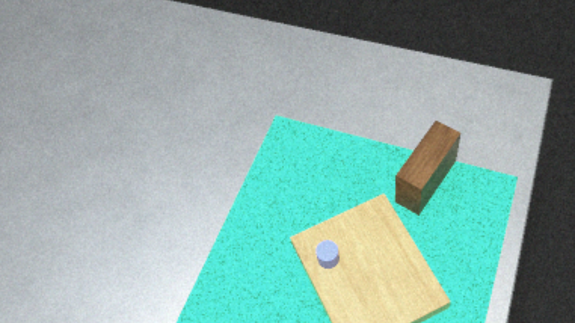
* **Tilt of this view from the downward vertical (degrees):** 33
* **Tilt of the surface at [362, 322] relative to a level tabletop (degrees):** 0
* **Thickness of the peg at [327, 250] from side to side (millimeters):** 25
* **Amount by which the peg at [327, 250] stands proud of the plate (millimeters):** 22
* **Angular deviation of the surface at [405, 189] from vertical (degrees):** 1
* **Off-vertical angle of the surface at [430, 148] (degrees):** 90
